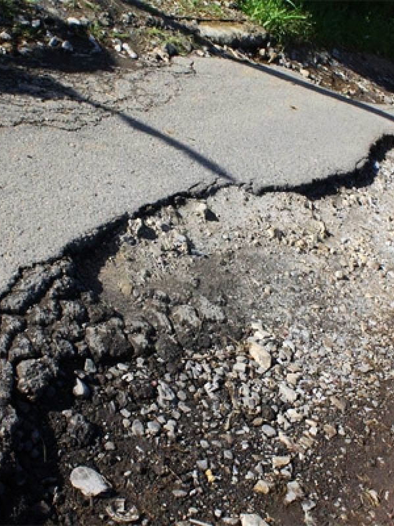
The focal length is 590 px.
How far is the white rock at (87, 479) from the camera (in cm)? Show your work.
Edges: (72, 469), (105, 493)
Real size ~ 16.1 cm
Apparent size = sqrt((105 - 72)**2 + (493 - 469)**2) = 41 px
Distance = focal length * real size / apparent size = 590 * 16.1 / 41 = 231.7 cm
